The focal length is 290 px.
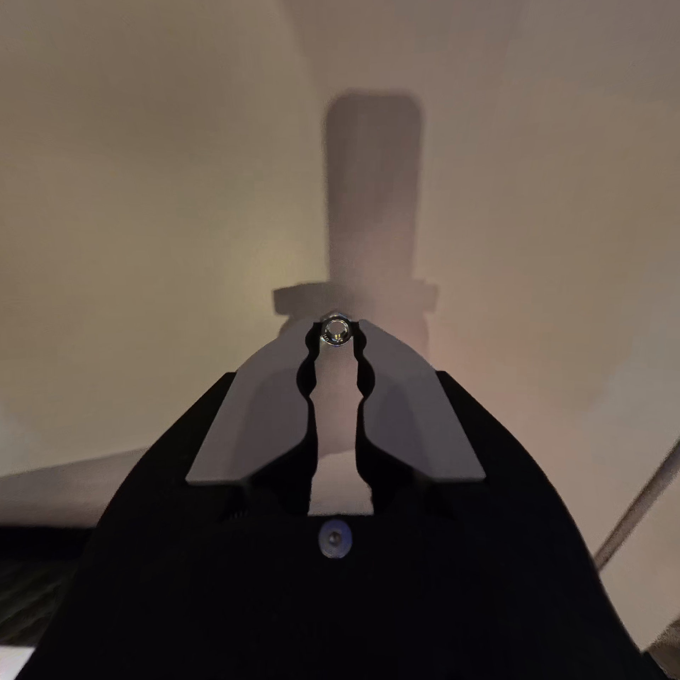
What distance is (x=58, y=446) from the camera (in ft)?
0.642

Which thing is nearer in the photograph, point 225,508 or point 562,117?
point 225,508

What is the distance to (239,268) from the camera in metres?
0.163

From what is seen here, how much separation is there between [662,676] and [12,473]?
2185 mm

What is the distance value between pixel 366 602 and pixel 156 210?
0.180m

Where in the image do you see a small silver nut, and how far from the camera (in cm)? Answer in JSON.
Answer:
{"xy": [335, 332], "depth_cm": 14.0}

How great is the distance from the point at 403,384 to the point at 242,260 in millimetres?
119

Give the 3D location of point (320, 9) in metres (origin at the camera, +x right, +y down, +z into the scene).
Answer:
(-0.009, -0.144, 0.125)

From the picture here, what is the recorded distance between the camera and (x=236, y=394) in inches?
3.43

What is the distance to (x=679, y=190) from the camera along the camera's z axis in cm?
16.5

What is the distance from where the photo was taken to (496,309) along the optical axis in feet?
0.606

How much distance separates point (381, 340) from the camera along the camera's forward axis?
0.112 metres

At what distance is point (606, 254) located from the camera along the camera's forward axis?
0.176 meters

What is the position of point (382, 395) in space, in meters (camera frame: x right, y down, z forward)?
(0.013, 0.017, 0.086)

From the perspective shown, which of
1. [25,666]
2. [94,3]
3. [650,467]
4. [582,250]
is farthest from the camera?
[650,467]

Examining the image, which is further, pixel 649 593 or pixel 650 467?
pixel 649 593

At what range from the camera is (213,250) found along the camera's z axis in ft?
0.519

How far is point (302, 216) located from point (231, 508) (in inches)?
5.51
